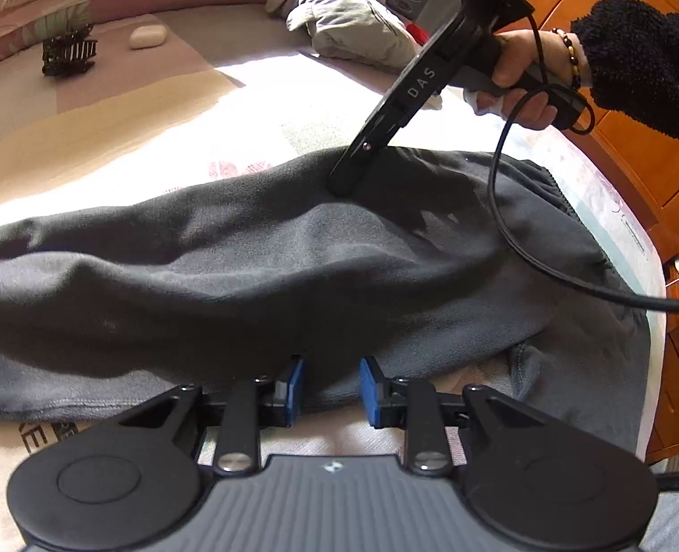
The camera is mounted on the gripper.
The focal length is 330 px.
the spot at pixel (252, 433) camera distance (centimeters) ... 7
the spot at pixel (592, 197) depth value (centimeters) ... 46
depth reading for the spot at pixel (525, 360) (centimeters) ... 20
